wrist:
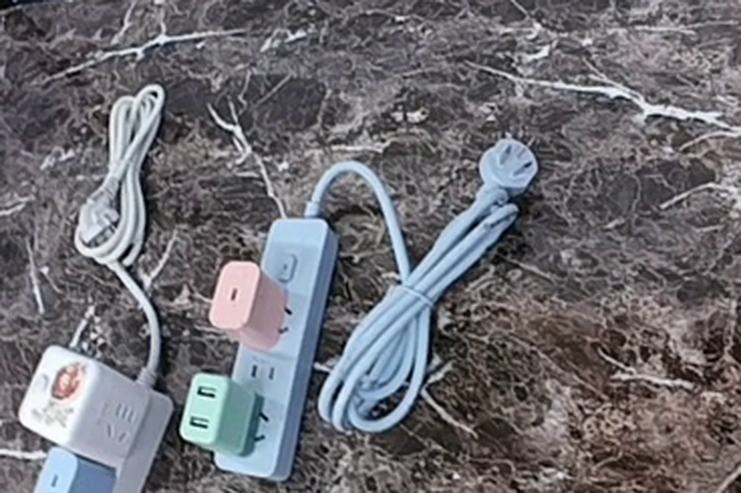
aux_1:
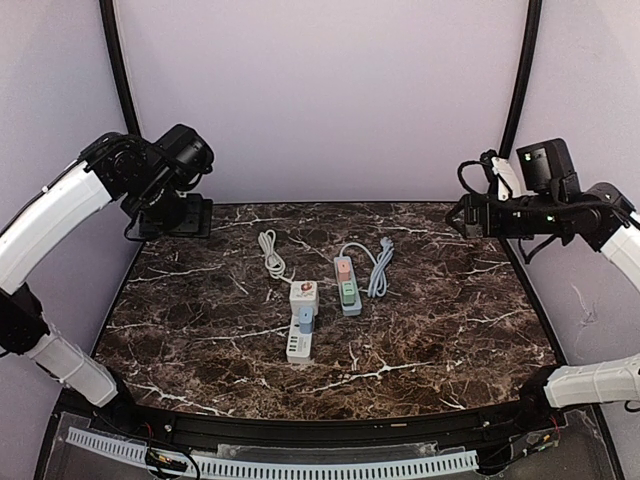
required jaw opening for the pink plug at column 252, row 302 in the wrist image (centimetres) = 4.7
